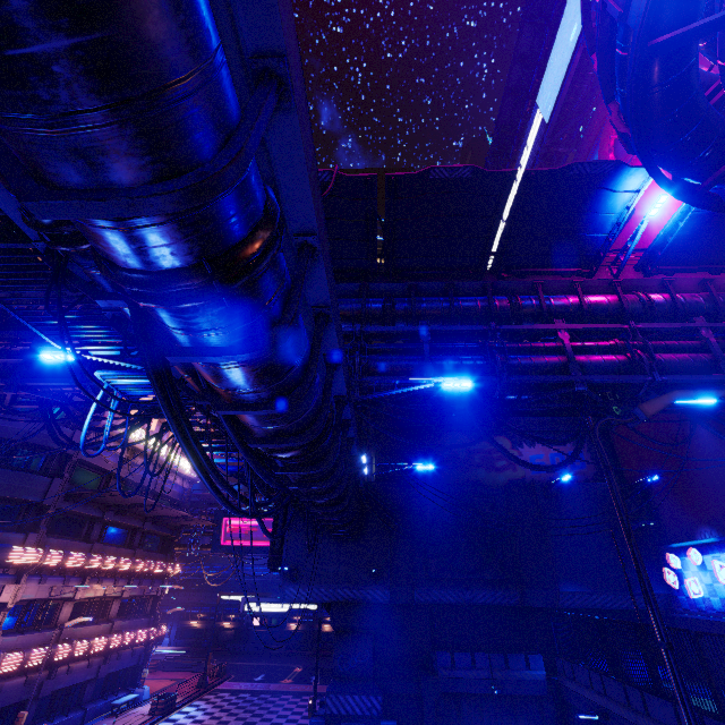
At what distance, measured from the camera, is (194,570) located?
57688 mm

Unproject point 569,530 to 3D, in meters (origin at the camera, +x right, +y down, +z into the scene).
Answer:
(11.42, 9.29, 20.02)

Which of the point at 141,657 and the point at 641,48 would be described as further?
the point at 141,657

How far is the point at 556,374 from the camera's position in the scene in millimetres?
12766

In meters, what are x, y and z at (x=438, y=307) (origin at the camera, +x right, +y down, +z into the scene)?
(3.03, -2.18, 14.35)

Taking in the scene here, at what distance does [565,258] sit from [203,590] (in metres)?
66.6

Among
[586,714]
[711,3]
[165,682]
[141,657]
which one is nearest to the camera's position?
[711,3]

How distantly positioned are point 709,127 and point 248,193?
36.2 feet

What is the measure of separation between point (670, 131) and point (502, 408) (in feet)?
29.8

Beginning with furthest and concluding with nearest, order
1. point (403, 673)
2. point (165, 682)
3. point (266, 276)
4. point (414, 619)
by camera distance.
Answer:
point (165, 682), point (414, 619), point (403, 673), point (266, 276)

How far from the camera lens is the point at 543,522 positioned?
20.2 meters

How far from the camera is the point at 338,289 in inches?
595

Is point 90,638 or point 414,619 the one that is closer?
point 414,619

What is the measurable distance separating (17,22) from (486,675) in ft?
78.4

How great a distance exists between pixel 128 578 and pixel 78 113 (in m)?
35.6

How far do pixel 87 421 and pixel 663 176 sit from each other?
15203 mm

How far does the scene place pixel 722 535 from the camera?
16.3m

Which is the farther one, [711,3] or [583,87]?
[583,87]

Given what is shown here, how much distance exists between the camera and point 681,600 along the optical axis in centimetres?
1770

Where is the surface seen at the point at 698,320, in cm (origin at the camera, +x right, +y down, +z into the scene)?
(1231, -156, 1329)

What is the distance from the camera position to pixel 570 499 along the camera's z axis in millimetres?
20875

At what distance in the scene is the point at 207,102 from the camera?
8.45 feet

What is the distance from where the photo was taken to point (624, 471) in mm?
22906
